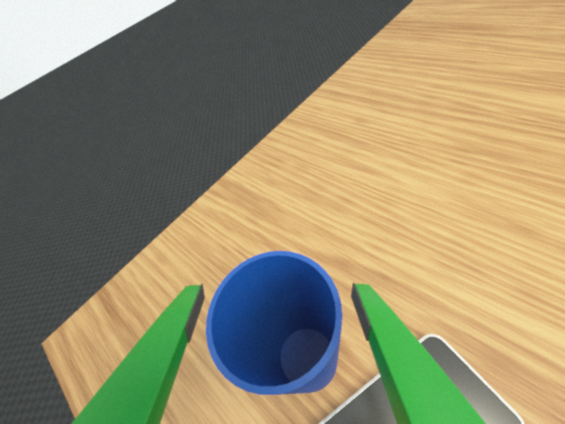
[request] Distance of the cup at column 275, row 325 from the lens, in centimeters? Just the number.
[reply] 21.3
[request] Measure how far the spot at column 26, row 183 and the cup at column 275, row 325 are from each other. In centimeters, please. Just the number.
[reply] 247.6
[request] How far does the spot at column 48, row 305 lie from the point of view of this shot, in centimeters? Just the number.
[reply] 126.1
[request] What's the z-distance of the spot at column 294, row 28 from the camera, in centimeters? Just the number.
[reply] 249.6
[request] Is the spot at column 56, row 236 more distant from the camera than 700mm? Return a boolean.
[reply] True
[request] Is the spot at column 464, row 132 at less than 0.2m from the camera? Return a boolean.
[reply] False
